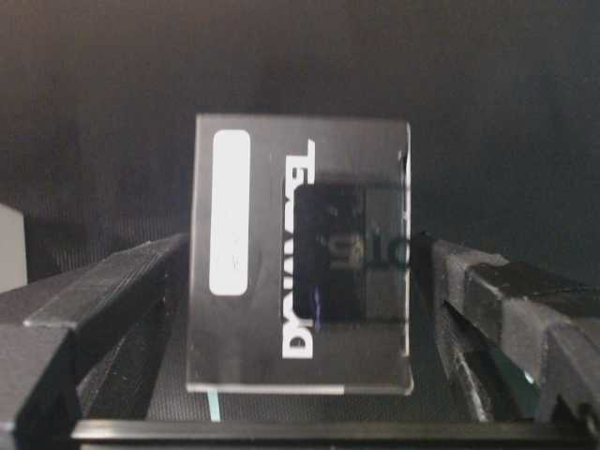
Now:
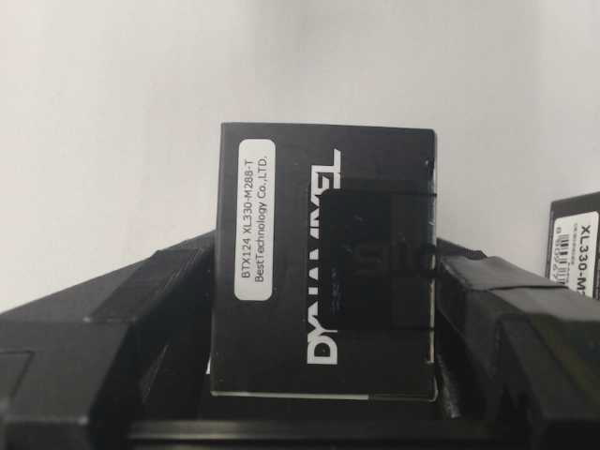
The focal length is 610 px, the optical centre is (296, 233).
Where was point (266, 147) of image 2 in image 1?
moved
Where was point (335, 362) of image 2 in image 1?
moved
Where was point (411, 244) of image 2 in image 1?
moved
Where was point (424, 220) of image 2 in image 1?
moved
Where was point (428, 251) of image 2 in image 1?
on the gripper
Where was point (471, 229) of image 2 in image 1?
out of view
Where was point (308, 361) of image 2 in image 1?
moved
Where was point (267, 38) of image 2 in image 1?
out of view
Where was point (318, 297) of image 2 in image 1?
moved
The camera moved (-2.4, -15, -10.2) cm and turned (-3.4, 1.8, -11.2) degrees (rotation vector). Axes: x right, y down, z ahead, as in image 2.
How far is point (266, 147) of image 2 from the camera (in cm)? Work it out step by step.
Match in image 1: it moved, so can't triangulate
Depth ≈ 13.3 cm
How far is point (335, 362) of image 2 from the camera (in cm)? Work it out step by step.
Match in image 1: it moved, so can't triangulate
Depth ≈ 12.6 cm
